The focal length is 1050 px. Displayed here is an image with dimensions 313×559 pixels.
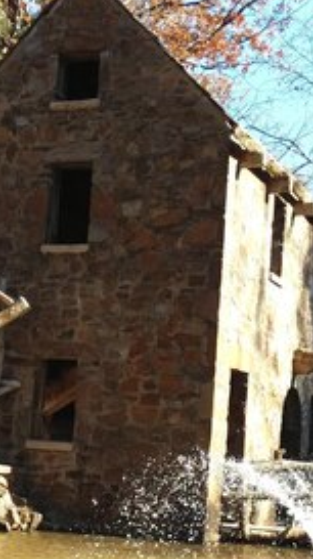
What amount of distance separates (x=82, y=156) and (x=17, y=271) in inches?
81.7

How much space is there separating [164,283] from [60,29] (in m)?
4.62

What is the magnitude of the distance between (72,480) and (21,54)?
6.90 m

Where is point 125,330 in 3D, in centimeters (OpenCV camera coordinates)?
(-46, 77, 1577)

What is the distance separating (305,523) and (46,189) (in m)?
6.60

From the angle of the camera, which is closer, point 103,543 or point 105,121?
point 103,543

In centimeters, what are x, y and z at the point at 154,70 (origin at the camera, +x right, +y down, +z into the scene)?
(-3, -312, 1638)

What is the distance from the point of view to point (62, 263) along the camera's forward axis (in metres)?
16.5

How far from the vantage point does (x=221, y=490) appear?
15470mm

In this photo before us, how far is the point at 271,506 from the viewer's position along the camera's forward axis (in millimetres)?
17049

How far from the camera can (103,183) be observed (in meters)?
16.4

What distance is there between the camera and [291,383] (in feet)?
62.4

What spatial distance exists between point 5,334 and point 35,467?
2.18 m

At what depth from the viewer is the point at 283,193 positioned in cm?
1815

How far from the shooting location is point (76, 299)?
640 inches

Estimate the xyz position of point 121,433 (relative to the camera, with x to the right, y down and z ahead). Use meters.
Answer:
(-0.52, 2.28, 15.56)

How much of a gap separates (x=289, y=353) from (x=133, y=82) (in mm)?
5629

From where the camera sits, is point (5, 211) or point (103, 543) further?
point (5, 211)

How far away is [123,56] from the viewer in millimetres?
16683

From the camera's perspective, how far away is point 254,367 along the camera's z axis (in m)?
16.8
